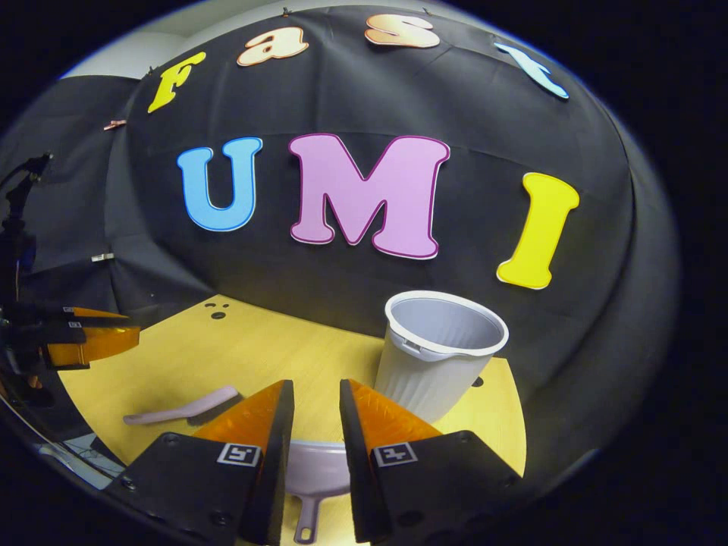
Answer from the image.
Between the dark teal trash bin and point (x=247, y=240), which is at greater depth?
Not in frame.
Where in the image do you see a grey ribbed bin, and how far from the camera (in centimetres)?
(x=437, y=356), 28.8 cm
